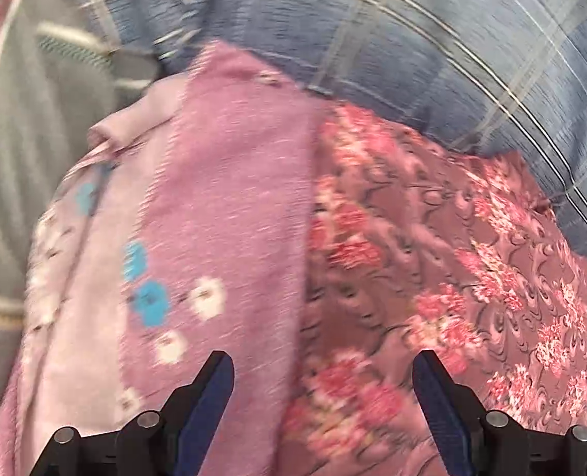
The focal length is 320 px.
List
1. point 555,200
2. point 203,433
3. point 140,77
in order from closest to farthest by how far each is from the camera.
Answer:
1. point 203,433
2. point 140,77
3. point 555,200

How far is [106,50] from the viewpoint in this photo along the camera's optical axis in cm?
15.8

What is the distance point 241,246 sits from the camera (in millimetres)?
177

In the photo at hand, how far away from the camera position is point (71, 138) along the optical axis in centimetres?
14.7

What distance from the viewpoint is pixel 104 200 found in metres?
0.166

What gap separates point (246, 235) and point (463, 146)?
23.8 centimetres

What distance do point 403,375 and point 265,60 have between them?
0.255 m

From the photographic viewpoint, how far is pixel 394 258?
0.200 metres

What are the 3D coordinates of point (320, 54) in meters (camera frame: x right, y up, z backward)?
(0.018, 0.152, -0.231)

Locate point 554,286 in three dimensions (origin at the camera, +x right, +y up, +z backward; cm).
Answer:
(28.5, -4.5, -25.9)

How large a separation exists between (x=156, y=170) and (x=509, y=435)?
212 millimetres

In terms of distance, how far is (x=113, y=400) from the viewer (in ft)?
0.420

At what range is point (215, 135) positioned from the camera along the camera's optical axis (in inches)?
8.02

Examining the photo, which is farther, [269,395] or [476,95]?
[476,95]

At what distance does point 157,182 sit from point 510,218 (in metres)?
0.308

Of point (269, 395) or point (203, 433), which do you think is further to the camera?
point (269, 395)

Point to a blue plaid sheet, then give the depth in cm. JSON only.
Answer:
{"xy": [468, 39], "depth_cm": 19.3}

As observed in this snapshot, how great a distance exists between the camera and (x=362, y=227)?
0.657ft
